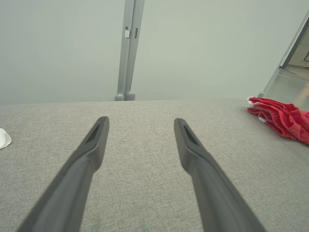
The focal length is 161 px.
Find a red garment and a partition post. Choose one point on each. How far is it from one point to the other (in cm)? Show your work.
Red garment: pixel (290, 124), depth ~ 31.5 cm
Partition post: pixel (128, 50), depth ~ 61.2 cm
Gap across the image ~ 43.0 cm
Depth gap = 61.2 - 31.5 = 29.7 cm
Total distance = sqrt(gap across the image**2 + depth gap**2) = sqrt(43.0**2 + 29.7**2) = 52.3 cm
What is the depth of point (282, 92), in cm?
215.3
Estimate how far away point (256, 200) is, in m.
0.20
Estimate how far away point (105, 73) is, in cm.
62.0
